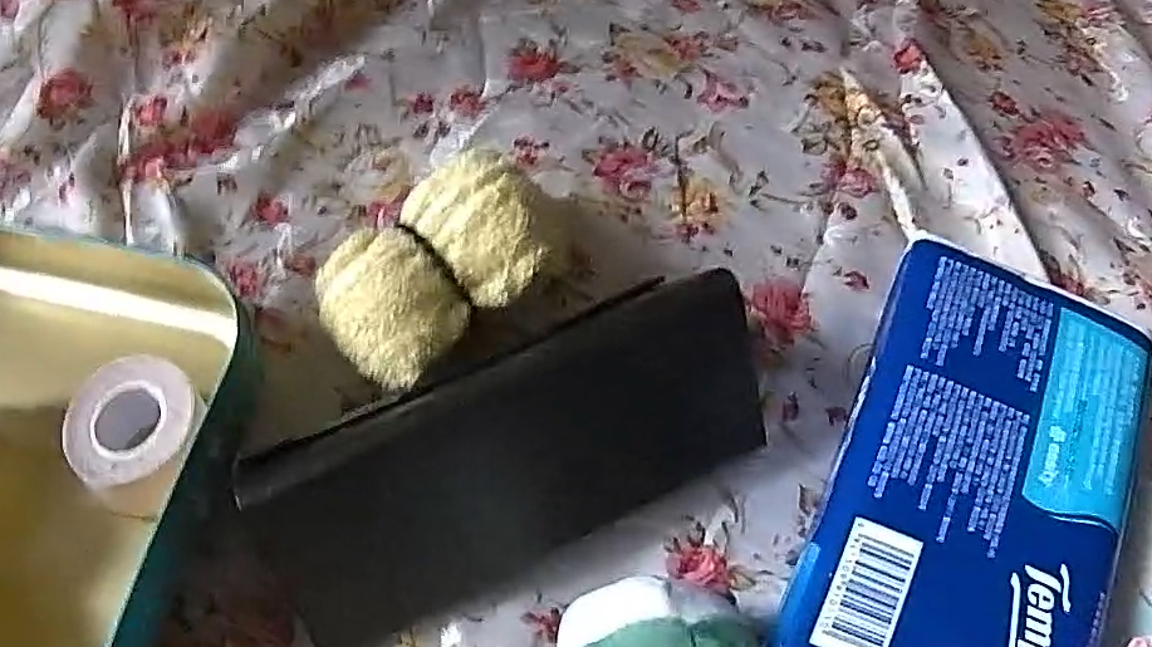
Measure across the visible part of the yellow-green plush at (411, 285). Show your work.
Physical size ≈ 8.4 cm
Endpoints: (338, 346), (536, 185)
Apparent size = √((536 - 338)² + (346 - 185)²) = 255 px
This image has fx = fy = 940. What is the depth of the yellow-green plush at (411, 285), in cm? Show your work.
Depth = focal length × physical size / apparent size = 940 × 8.4 / 255 = 31.0 cm
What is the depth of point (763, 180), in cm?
37.0
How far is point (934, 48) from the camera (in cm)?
40.5
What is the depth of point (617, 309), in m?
0.284
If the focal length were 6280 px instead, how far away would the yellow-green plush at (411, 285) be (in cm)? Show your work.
Depth = focal length × physical size / apparent size = 6280 × 8.4 / 255 = 206.9 cm
